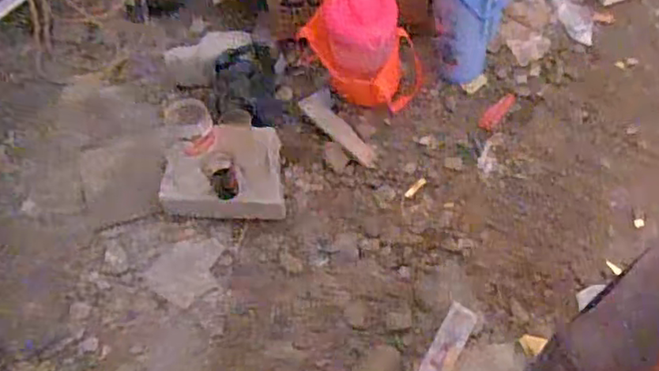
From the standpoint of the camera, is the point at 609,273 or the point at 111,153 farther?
the point at 111,153

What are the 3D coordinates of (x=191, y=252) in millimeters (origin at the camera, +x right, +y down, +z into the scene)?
(-259, 128, 1276)

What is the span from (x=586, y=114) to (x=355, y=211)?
544 mm

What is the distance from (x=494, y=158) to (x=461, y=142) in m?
0.079

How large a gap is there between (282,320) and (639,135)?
820 millimetres

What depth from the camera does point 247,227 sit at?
1278 mm

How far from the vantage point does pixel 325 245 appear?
1261mm

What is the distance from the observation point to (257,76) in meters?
1.418

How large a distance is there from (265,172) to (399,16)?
421 mm

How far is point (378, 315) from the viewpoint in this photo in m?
1.193

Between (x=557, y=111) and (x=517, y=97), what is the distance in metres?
0.093

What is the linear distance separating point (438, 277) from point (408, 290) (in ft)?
0.206

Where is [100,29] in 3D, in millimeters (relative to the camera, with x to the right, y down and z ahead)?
(-535, -374, 1589)

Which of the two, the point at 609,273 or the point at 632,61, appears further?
the point at 632,61

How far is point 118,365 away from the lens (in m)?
1.214

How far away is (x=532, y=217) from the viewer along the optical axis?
122.9cm

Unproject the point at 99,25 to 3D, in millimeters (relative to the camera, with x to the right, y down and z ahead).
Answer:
(-538, -384, 1591)

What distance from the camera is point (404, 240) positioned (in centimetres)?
125.0

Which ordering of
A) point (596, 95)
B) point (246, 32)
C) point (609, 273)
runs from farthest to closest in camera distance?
point (246, 32) → point (596, 95) → point (609, 273)

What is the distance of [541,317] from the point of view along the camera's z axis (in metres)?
1.136

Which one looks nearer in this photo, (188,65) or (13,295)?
(13,295)

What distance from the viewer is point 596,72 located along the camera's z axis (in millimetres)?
1350

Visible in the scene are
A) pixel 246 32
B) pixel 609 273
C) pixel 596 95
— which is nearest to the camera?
pixel 609 273
